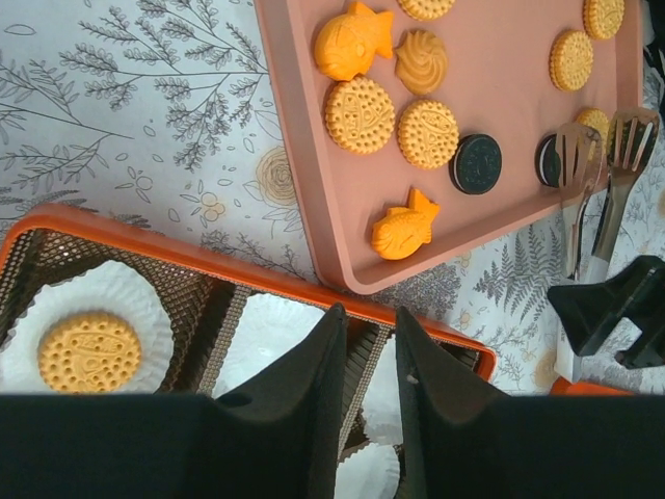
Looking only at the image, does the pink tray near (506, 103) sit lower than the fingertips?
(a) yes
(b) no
(b)

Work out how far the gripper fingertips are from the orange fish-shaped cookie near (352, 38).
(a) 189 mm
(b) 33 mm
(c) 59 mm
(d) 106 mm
(a)

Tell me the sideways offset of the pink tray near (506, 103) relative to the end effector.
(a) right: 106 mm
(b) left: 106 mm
(a)

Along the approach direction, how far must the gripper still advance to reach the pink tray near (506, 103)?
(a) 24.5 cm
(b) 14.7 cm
(a)

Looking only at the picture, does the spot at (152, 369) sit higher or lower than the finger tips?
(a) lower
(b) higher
(a)

